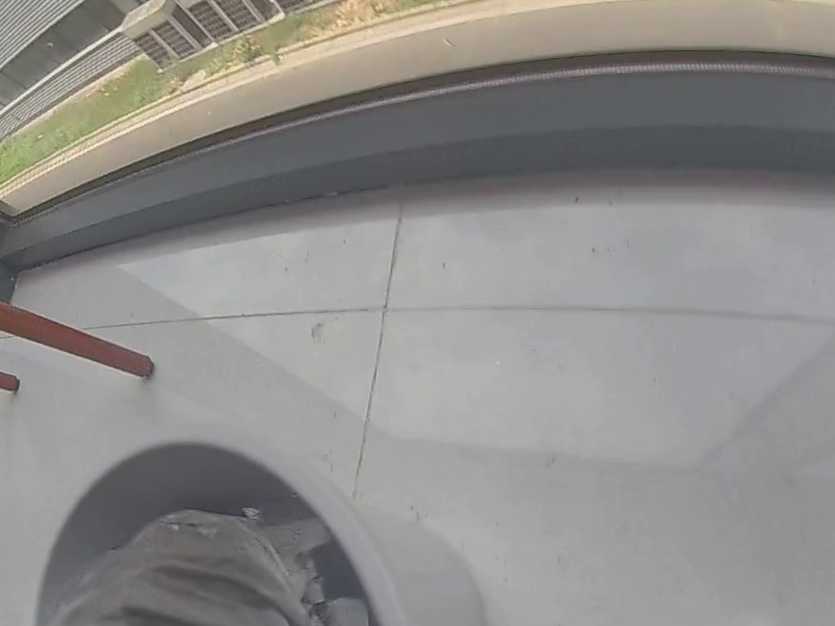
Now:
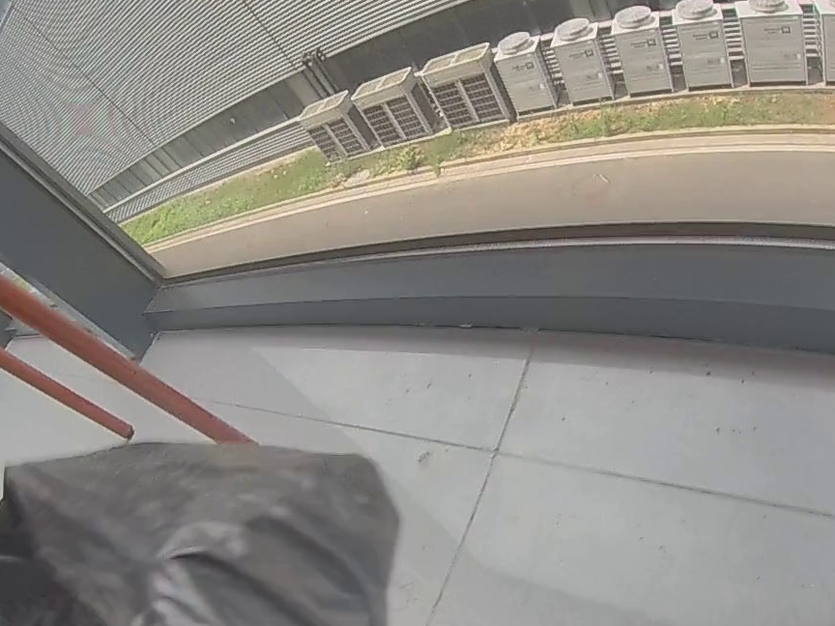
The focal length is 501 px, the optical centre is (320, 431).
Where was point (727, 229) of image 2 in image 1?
[576, 61]
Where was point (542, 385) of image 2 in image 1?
[417, 239]
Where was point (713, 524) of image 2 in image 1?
[604, 337]
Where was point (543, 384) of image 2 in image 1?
[418, 238]
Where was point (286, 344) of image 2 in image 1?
[153, 252]
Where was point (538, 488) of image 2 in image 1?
[432, 335]
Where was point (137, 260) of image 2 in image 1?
out of view
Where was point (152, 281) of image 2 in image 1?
[0, 223]
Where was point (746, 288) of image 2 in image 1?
[602, 113]
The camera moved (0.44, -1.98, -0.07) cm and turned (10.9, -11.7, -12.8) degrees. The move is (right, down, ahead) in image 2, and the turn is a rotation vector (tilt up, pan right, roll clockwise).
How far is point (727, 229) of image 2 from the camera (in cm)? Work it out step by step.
Same point in image 1: (576, 61)
Lens distortion: too large to triangulate
Estimated depth ≈ 34.7 cm
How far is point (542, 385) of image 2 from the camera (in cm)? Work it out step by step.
Same point in image 1: (417, 239)
Lens distortion: too large to triangulate
Estimated depth ≈ 45.0 cm
